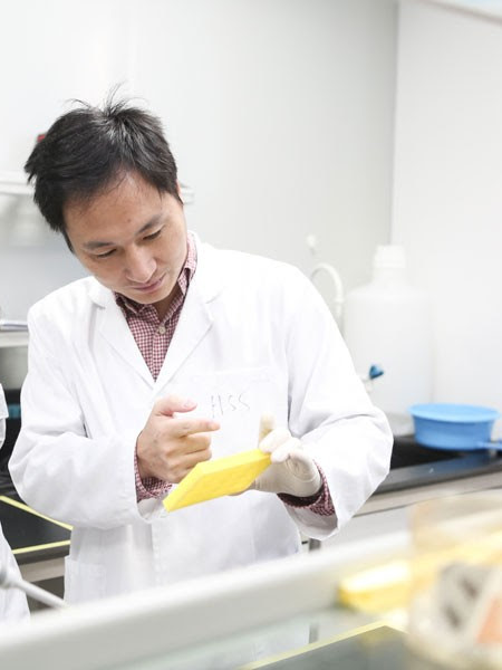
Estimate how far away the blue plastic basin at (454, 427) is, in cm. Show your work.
Endpoints: (409, 411), (498, 417)
Real size ≈ 28.5 cm
Size in the image = √((498 - 409)² + (417 - 411)²) = 89 px
Focal length ≈ 930 px
Distance = focal length × real size / size in the image = 930 × 28.5 / 89 = 297.8 cm
